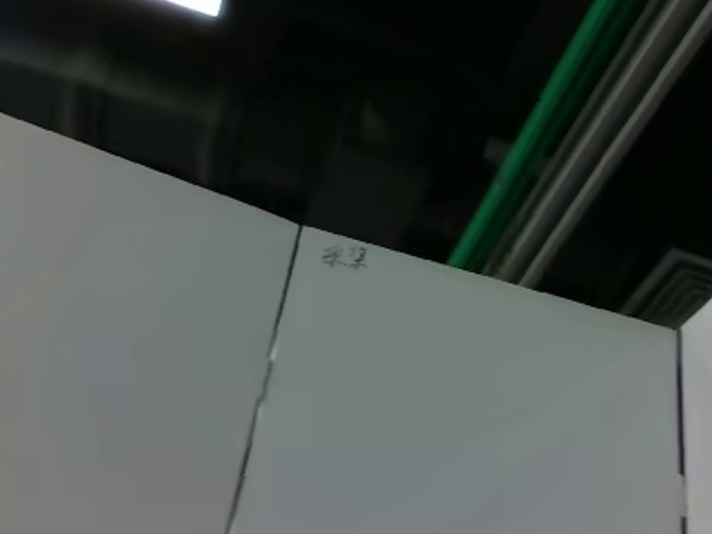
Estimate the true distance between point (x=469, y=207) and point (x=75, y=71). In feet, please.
3.0
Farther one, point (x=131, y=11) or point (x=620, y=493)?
point (x=131, y=11)
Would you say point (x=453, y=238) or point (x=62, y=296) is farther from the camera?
point (x=453, y=238)
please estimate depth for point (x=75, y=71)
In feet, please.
7.9
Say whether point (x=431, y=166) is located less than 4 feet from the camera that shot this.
No.
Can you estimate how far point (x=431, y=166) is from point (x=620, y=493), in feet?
5.0
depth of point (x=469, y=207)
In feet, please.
8.2
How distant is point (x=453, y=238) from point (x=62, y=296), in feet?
5.8
